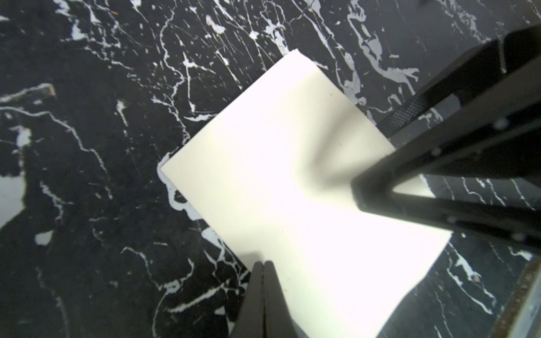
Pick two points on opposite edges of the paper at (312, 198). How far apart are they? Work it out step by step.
True size ~ 15.2 cm
Endpoints: (229, 105), (401, 298)
Apparent size = sqrt((401 - 229)**2 + (298 - 105)**2) = 259 px
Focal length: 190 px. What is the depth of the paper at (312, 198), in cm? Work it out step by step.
Depth = focal length * true size / apparent size = 190 * 15.2 / 259 = 11.2 cm
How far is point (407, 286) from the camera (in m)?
0.118
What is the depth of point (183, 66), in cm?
11.0
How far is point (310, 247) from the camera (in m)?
0.107
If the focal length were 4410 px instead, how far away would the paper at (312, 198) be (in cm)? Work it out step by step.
Depth = focal length * true size / apparent size = 4410 * 15.2 / 259 = 258.8 cm
